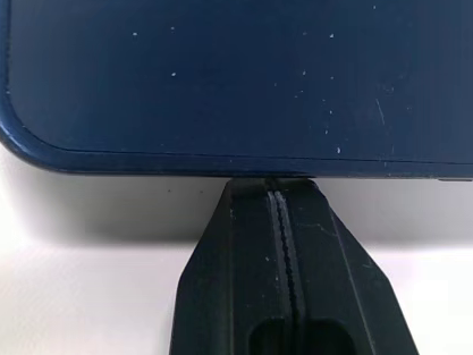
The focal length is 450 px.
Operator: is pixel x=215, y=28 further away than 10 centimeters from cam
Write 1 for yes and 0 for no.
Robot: 0
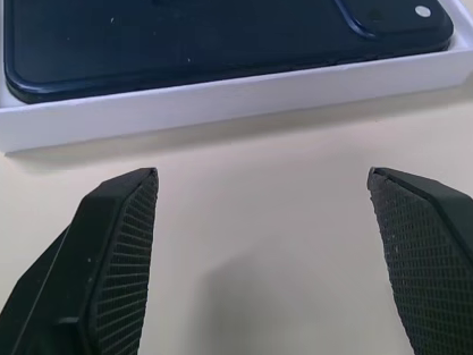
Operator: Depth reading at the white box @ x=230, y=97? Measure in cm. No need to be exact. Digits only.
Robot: 15
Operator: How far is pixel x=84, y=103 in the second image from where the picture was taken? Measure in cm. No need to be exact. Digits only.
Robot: 13
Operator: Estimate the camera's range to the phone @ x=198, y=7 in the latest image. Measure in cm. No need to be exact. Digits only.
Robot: 16
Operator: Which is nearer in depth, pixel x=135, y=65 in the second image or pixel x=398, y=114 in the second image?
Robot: pixel x=135, y=65 in the second image
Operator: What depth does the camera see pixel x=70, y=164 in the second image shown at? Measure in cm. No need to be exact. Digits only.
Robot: 14
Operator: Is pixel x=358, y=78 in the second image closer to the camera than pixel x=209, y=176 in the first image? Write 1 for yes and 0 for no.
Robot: 0
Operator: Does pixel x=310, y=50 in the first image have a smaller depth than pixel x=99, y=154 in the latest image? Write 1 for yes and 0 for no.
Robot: 1
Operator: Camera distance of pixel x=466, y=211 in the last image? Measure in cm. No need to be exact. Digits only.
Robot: 7
